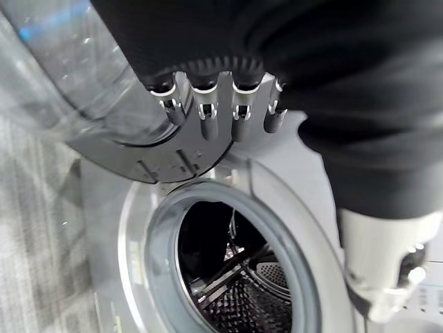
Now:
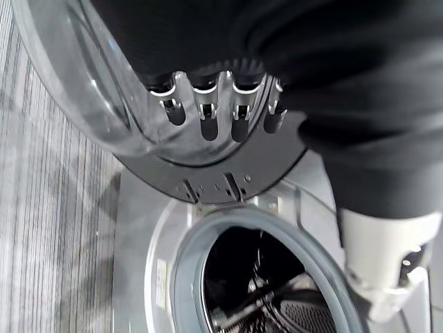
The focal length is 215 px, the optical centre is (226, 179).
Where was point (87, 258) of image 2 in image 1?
[59, 248]
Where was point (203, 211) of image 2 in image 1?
[165, 191]
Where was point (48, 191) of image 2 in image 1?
[1, 185]
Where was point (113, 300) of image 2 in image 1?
[93, 284]
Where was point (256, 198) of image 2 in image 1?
[212, 172]
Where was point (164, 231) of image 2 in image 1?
[131, 213]
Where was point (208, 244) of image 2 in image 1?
[177, 221]
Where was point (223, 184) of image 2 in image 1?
[177, 162]
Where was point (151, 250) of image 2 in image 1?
[122, 232]
